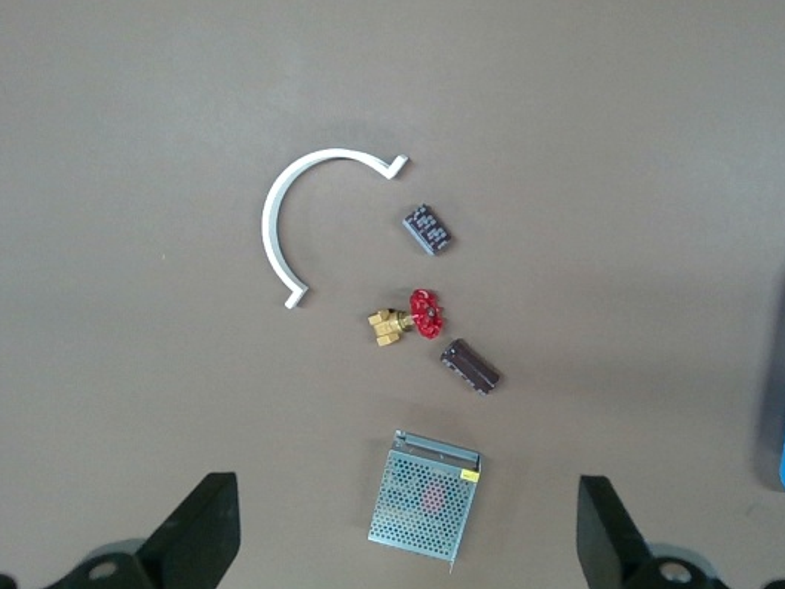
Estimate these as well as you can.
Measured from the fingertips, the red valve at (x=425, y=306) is 419 millimetres away.
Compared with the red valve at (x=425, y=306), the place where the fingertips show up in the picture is lower.
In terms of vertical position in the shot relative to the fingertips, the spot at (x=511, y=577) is further down.
